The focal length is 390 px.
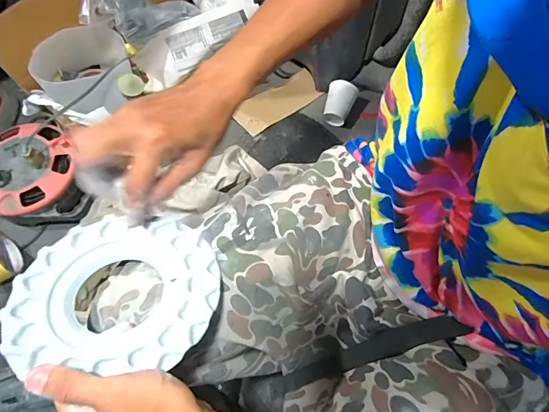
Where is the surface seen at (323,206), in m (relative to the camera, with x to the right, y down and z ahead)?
(0.055, 0.001, 0.426)

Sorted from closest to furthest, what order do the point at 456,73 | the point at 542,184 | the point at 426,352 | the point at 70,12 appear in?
the point at 542,184, the point at 456,73, the point at 426,352, the point at 70,12

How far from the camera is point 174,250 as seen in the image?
37.2 centimetres

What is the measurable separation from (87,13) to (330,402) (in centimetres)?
76.9

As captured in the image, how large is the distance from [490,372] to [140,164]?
36.9 centimetres

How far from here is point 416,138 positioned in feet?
0.94

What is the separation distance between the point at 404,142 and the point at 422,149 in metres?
0.02

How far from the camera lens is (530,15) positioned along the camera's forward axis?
0.551 feet

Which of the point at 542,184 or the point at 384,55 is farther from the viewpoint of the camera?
the point at 384,55

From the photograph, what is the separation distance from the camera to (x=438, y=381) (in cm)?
36.8

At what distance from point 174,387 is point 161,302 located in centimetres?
8.0

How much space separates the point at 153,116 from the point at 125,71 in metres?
0.50

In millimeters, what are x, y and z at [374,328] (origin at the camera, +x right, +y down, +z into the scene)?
(111, 136, 430)

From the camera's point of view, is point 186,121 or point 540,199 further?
point 186,121

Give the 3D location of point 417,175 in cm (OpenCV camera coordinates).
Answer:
(11.6, -2.5, 30.6)

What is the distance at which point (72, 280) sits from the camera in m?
0.35

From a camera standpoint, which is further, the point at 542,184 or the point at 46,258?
the point at 46,258

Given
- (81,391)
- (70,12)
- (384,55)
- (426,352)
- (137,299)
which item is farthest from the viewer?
(384,55)

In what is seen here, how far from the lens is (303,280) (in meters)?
0.41

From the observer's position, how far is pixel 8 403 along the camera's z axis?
22.64 inches

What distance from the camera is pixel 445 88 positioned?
0.816 ft

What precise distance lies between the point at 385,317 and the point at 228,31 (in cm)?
61.0

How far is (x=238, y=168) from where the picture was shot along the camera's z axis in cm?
80.1
